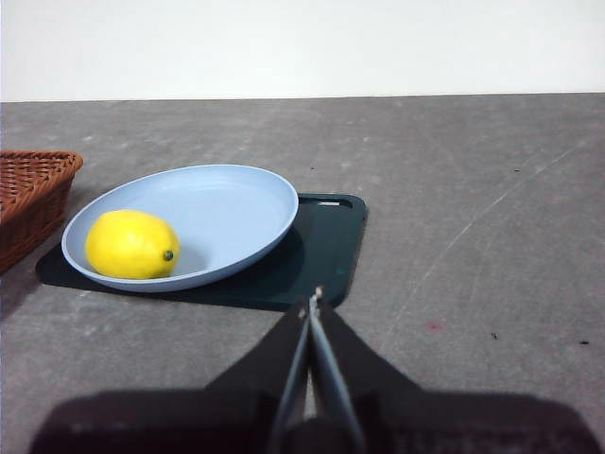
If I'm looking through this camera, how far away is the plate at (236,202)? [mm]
423 millimeters
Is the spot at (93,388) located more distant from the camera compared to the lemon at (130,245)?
no
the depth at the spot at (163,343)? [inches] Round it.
11 inches
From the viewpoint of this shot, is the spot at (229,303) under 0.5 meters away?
yes
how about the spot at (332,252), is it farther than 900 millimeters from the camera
no
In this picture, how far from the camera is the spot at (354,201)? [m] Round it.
0.42 meters
